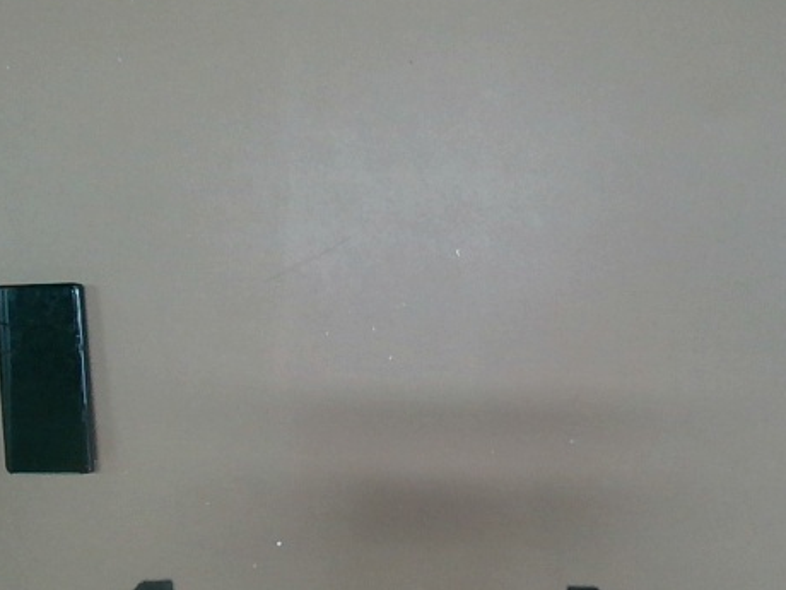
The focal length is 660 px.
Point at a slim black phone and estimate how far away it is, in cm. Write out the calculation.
Pixel: (46, 401)
Edges: (38, 285), (51, 471)
Span in the image = √((51 - 38)² + (471 - 285)²) = 186 px
Real span ≈ 15.5 cm
Distance = focal length · real span / span in the image = 660 · 15.5 / 186 = 55.0 cm
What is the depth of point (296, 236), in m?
0.532
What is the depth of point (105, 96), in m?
0.525
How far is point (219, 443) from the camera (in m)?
0.551
